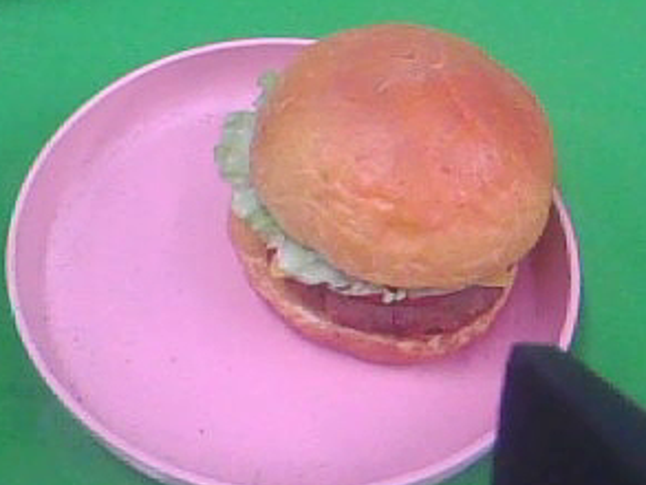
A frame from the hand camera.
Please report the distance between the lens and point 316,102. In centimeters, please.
~36.2cm
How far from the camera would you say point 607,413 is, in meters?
~0.106m
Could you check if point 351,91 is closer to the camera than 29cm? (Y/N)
N
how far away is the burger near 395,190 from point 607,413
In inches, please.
~9.7in
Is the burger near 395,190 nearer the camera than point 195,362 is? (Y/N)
Y
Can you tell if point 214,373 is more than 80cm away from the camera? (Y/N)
N
